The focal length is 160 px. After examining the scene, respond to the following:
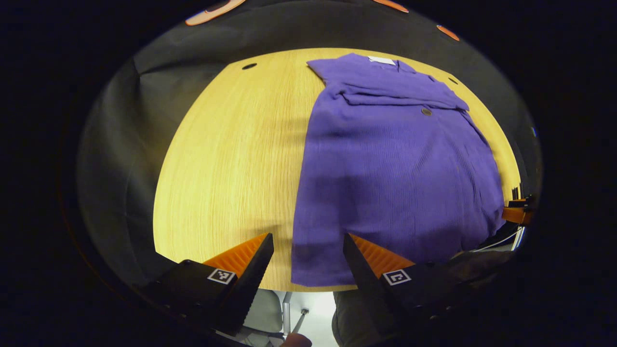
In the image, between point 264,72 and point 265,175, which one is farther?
point 264,72

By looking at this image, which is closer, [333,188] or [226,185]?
[333,188]

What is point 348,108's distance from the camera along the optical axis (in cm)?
22.2

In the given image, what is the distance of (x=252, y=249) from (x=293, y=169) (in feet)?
0.397

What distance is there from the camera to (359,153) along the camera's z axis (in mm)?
182

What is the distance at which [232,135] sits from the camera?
238 millimetres

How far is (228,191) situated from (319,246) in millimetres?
144

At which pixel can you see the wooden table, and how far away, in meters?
(232, 159), 0.215 meters

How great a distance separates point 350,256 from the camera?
0.111m

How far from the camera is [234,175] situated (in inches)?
7.98

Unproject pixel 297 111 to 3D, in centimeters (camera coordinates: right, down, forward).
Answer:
(-1.9, -12.8, 24.3)

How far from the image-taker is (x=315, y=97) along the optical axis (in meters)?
0.257

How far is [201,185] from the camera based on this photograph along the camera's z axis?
0.663ft

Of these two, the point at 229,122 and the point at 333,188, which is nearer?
the point at 333,188

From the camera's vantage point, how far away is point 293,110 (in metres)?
0.246

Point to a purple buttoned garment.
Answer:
(390, 164)

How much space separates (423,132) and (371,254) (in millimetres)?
212

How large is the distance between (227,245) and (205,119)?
0.304m

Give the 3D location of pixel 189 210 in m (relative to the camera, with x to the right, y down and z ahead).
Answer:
(-0.188, 0.061, 0.186)
